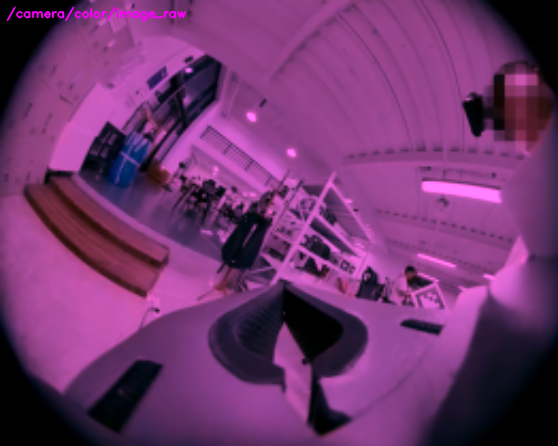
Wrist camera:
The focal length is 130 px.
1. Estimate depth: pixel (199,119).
Looks like 4.22 metres.
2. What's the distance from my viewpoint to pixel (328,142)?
The depth is 2.14 metres.
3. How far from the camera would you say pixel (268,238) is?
That's 1.83 metres.
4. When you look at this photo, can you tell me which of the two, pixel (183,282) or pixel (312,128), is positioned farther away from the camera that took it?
I'd go with pixel (312,128).
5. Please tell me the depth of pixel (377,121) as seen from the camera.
I'd say 1.25 metres.
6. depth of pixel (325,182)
Looks like 1.56 metres.
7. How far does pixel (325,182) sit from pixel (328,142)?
~1.17 metres
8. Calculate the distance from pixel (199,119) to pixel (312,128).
Just about 5.30 metres.
